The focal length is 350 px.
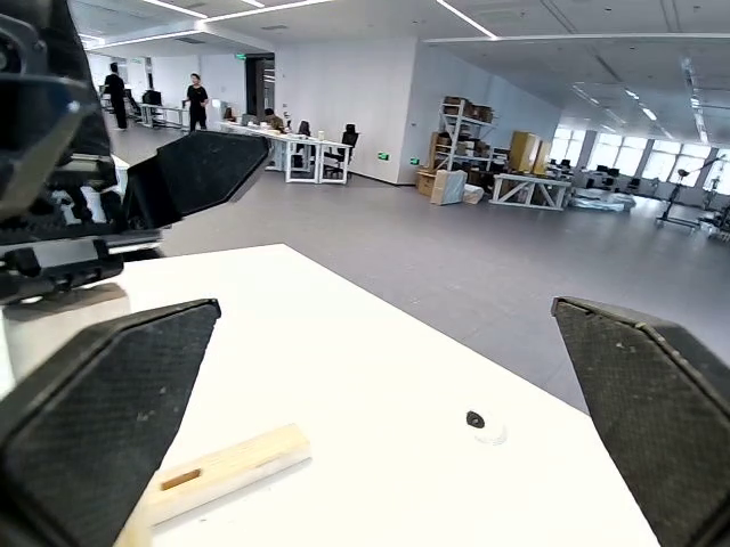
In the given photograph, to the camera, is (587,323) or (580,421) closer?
(587,323)

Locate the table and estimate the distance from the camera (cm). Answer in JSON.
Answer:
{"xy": [376, 480], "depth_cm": 31.1}

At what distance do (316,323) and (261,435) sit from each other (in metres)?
0.231

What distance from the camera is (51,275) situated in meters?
0.137

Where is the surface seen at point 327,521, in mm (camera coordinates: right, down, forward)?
(-42, 183, 273)

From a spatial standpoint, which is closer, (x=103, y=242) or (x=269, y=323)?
(x=103, y=242)

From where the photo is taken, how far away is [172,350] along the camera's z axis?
3.01 inches

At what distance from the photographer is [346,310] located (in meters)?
0.569

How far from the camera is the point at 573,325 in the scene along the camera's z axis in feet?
0.290

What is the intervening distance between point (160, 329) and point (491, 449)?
36.3 centimetres

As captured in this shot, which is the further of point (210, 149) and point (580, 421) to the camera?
point (580, 421)

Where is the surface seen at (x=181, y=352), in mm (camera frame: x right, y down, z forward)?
(-46, 15, 80)

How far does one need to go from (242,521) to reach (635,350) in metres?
0.303

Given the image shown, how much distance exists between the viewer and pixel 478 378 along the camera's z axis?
454 mm

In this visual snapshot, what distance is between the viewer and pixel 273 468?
0.299 meters

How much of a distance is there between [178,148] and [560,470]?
0.407 metres

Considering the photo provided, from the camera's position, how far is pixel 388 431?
0.363 meters

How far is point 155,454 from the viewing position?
0.070 meters
